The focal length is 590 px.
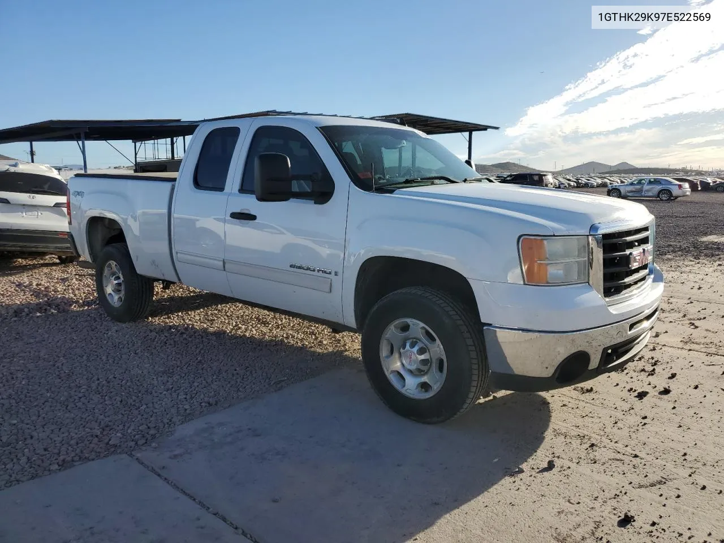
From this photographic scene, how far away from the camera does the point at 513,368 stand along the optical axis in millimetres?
3365

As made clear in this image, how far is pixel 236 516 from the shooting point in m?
2.83

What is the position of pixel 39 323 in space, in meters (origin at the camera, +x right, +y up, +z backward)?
(-3.46, -0.56, -6.30)

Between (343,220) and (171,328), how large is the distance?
293cm

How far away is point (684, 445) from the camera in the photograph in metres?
3.52

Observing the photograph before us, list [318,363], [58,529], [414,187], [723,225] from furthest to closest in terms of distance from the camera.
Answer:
[723,225], [318,363], [414,187], [58,529]

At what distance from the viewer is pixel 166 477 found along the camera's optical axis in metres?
3.17

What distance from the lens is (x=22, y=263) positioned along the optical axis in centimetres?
1031

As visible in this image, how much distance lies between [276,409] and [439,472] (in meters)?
1.32

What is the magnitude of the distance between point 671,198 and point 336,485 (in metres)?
39.3

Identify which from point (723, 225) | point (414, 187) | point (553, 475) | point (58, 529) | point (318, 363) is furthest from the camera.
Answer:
point (723, 225)

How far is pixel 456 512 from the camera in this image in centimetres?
289

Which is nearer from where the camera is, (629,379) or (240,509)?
(240,509)

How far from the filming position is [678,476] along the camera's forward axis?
10.4 feet

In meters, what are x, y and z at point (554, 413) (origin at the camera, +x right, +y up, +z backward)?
(1.32, -0.97, -4.02)

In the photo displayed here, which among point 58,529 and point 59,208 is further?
point 59,208

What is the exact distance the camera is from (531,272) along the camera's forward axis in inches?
128

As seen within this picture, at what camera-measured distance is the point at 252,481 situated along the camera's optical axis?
3.14 meters

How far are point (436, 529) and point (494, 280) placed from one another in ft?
4.45

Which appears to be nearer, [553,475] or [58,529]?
[58,529]

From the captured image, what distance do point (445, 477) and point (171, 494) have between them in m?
1.45

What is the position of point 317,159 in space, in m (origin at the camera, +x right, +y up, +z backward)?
(-0.33, 0.84, -4.42)

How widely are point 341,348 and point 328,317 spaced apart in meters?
1.23
